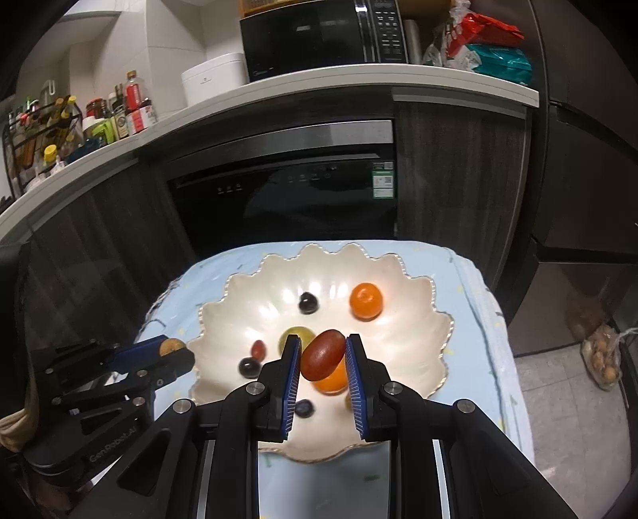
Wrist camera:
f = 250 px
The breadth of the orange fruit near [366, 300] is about 41 mm.
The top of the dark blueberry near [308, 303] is 24 mm above the table.
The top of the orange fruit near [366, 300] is 40 mm above the table.
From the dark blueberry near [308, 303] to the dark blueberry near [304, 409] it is 144 mm.
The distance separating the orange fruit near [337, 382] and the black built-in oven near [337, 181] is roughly 412 mm.
